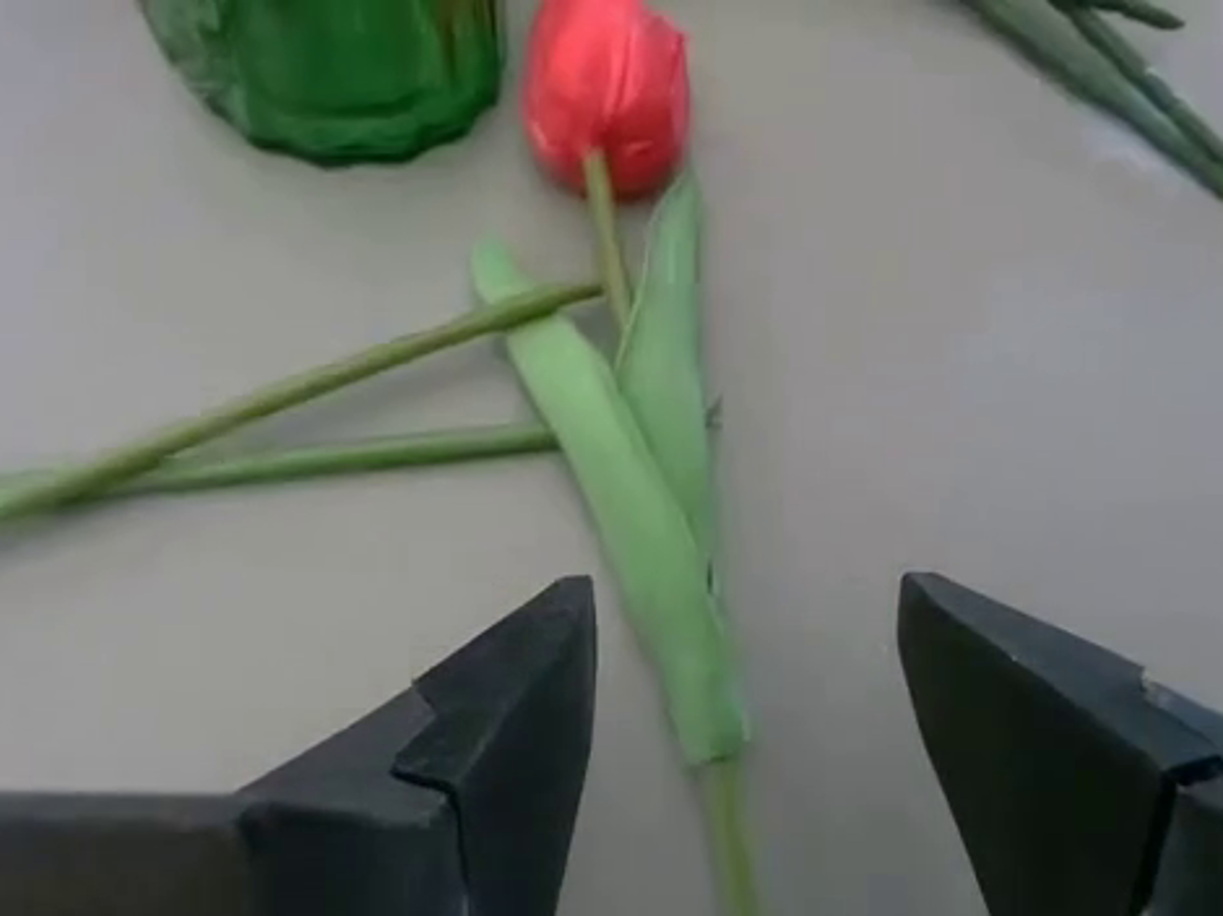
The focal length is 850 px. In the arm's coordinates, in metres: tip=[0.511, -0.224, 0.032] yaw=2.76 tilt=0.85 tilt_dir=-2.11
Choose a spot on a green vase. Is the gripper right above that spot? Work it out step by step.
Green vase: at (349, 79)
Where the gripper would land: (710, 664)
Error right in the image ≈ -0.067 m
Error up in the image ≈ 0.099 m
Image right, in the arm's axes = (cos(yaw), sin(yaw)) = (cos(2.76), sin(2.76)) = (-0.928, 0.372)
Image up, in the arm's axes = (-sin(yaw), cos(yaw)) = (-0.372, -0.928)
Move = error right × image right + error up × image up = -0.067 × (-0.928, 0.372) + 0.099 × (-0.372, -0.928) = (0.025, -0.117) m
Target = tip + move = (0.511, -0.224) + (0.025, -0.117) = (0.536, -0.341) m
Length of the move = √(0.025² + (-0.117)²) = 0.120 m
Lined up (within 0.02 m)? 0.120 ≥ 0.02, so no
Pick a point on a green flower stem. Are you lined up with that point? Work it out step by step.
Green flower stem: at (42, 493)
Where the gripper would land: (710, 664)
Error right in the image ≈ -0.103 m
Error up in the image ≈ 0.023 m
Image right, in the arm's axes = (cos(yaw), sin(yaw)) = (cos(2.76), sin(2.76)) = (-0.928, 0.372)
Image up, in the arm's axes = (-sin(yaw), cos(yaw)) = (-0.372, -0.928)
Move = error right × image right + error up × image up = -0.103 × (-0.928, 0.372) + 0.023 × (-0.372, -0.928) = (0.087, -0.060) m
Target = tip + move = (0.511, -0.224) + (0.087, -0.060) = (0.598, -0.284) m
Length of the move = √(0.087² + (-0.060)²) = 0.106 m
Lined up (within 0.02 m)? 0.106 ≥ 0.02, so no
